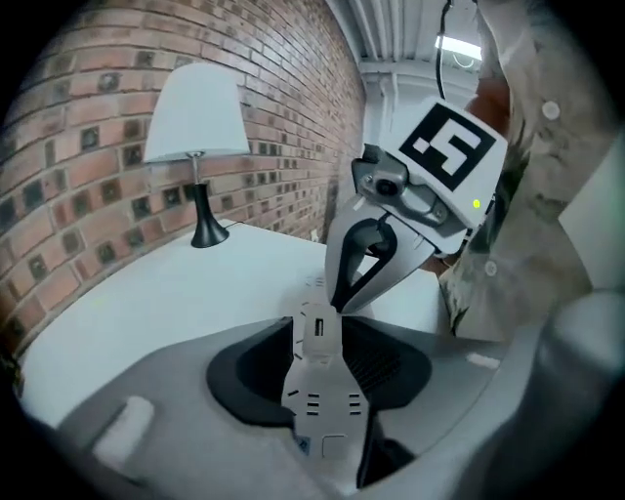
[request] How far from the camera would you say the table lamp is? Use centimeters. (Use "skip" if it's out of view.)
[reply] Roughly 16.3 cm.
